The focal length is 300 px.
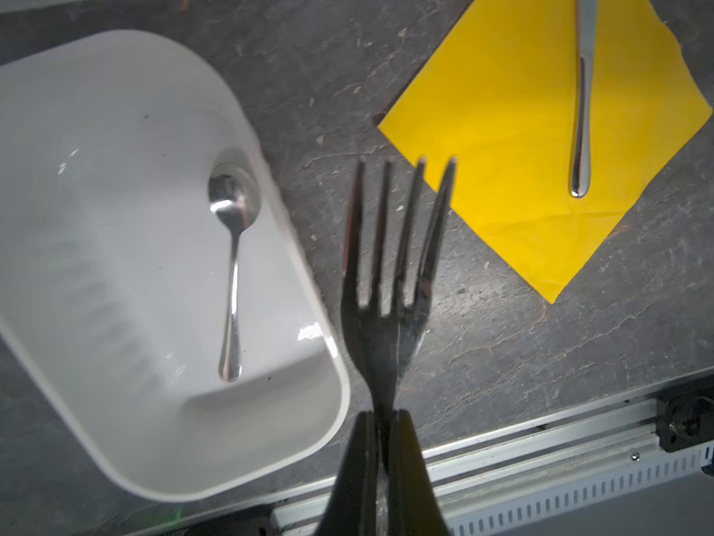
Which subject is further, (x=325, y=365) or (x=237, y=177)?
(x=325, y=365)

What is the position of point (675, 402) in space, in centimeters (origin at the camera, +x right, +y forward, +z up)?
(32.8, 28.3, -12.9)

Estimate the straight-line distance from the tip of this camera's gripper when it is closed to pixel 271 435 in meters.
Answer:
0.165

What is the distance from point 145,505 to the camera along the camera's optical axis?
30.4 centimetres

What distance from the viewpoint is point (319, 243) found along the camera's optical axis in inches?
9.38

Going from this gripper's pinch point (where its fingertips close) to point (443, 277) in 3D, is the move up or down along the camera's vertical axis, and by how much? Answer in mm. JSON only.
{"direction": "up", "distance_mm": 41}

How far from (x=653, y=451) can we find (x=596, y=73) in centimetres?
37.0

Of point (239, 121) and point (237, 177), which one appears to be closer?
point (239, 121)

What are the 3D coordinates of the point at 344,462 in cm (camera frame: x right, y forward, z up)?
(-0.3, 7.4, -4.4)

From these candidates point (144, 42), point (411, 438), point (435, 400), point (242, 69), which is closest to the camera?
point (411, 438)

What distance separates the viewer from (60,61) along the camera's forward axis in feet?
0.484

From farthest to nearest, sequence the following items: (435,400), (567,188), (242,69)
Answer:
(435,400) → (567,188) → (242,69)

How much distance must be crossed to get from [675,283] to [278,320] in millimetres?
367

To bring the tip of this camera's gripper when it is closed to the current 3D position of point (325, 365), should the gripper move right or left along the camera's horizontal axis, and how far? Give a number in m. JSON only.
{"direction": "left", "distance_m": 0.032}

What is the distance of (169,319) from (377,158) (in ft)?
0.655

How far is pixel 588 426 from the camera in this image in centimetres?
29.7

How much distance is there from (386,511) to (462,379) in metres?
0.229

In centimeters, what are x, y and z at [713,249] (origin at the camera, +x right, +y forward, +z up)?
(33.5, 25.2, 1.6)

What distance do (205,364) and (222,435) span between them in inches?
2.10

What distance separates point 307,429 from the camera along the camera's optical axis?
0.220 meters

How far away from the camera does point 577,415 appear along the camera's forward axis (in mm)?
292

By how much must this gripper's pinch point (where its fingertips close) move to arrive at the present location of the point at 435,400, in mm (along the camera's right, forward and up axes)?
(68, 185, -68)

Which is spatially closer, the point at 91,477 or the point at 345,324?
the point at 345,324

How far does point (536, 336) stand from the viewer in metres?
0.267

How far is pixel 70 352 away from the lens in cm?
20.3

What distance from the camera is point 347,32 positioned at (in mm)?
202

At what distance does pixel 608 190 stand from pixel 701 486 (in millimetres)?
366
